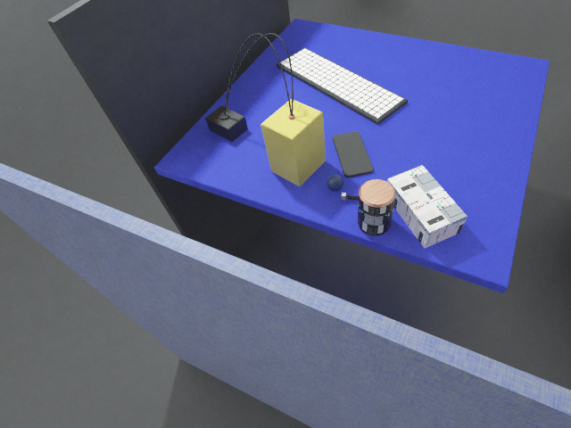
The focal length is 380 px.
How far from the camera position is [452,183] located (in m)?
0.876

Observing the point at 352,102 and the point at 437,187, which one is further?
the point at 352,102

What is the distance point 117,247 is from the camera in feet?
1.814

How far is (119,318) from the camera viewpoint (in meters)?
1.625

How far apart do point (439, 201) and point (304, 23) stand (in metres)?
0.963

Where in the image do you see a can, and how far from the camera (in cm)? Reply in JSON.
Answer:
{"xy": [376, 207], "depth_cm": 73.4}

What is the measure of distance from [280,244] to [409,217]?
0.990 m

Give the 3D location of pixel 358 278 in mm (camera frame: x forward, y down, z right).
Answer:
(1582, 272, 309)

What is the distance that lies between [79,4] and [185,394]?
1237 millimetres

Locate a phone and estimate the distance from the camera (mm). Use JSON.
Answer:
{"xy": [352, 154], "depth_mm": 963}

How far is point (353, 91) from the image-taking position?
110.9 cm

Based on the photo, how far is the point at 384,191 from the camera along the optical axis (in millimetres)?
749

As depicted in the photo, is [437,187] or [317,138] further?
[317,138]

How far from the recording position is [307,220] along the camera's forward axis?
0.874m

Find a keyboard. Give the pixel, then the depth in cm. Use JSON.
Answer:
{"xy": [343, 86], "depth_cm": 112.7}

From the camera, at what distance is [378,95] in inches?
42.50

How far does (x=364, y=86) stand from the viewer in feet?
3.646

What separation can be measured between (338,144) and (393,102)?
8.55 inches

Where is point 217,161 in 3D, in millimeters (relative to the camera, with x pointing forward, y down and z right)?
(1020, -138, -178)

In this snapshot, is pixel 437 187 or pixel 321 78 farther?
pixel 321 78

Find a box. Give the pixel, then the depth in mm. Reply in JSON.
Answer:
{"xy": [426, 207], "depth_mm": 771}
